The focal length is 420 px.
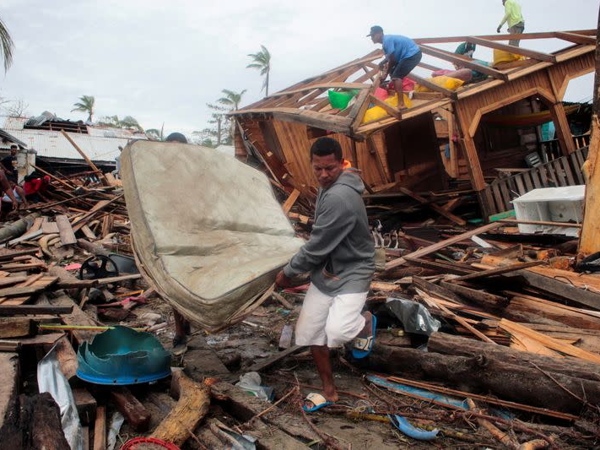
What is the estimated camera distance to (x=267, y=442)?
248cm

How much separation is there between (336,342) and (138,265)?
68.1 inches

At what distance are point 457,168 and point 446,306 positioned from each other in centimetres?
854

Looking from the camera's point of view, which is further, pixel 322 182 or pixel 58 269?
pixel 58 269

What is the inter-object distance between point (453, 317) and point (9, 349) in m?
3.72

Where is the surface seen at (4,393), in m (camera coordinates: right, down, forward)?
(-1.83, 1.04, 2.62)

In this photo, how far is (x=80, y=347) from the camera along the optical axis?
323 centimetres

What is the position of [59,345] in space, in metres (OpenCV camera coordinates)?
(-2.00, 1.00, 3.51)

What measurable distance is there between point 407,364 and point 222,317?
65.5 inches

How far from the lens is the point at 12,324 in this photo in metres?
3.48

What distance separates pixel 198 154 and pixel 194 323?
178 cm

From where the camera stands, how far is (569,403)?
9.12ft

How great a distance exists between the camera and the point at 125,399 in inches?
114

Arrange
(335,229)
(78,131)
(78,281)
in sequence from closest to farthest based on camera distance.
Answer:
(335,229)
(78,281)
(78,131)

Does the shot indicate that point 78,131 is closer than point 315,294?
No

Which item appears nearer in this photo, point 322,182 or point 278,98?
point 322,182

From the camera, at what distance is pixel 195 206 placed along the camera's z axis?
370cm

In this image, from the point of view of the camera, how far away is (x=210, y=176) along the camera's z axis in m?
4.03

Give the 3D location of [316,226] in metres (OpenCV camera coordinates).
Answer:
(0.12, 0.01, 3.11)

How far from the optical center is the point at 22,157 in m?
17.9

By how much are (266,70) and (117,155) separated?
22678 mm

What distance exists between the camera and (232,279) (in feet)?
10.0

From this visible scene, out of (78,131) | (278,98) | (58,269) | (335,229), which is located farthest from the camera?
(78,131)
